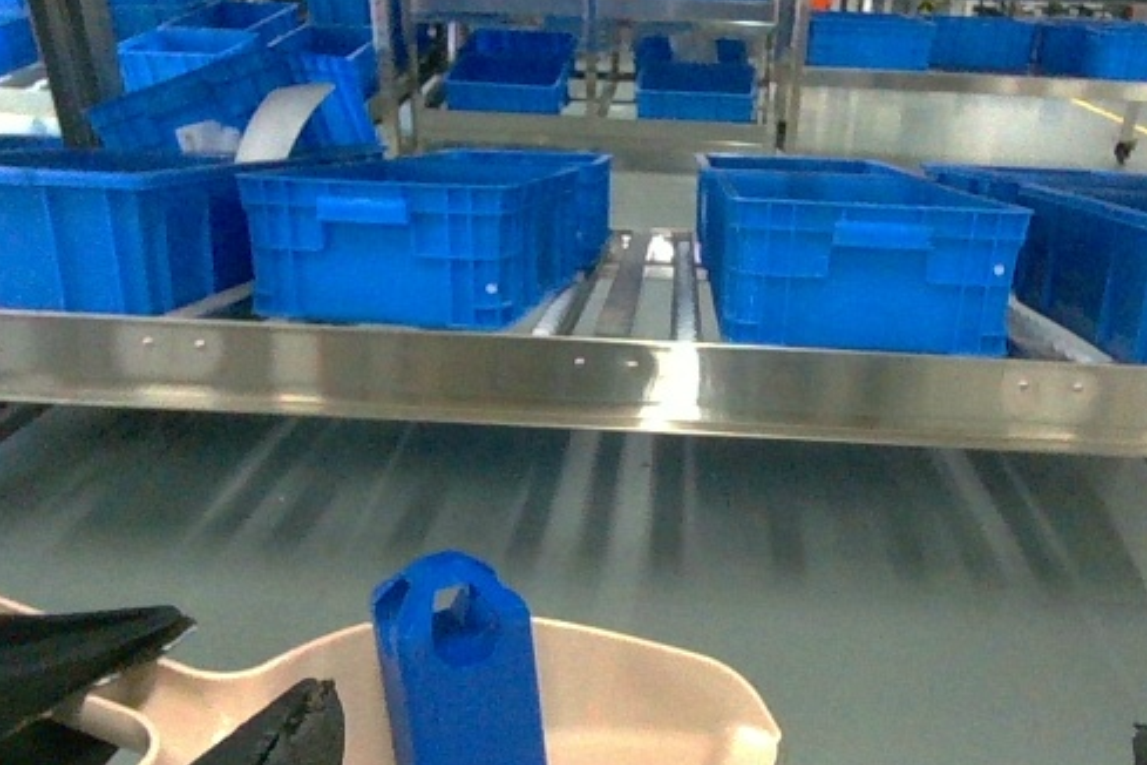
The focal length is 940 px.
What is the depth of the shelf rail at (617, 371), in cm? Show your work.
Actual span ≈ 9.7 cm
Edge pixels: (614, 427), (619, 338)
Apparent span = √((619 - 614)² + (427 - 338)²) = 89 px
Distance = focal length · actual span / apparent span = 940 · 9.7 / 89 = 102.4 cm
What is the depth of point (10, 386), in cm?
101.6
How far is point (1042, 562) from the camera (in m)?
1.207
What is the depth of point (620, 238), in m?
1.798
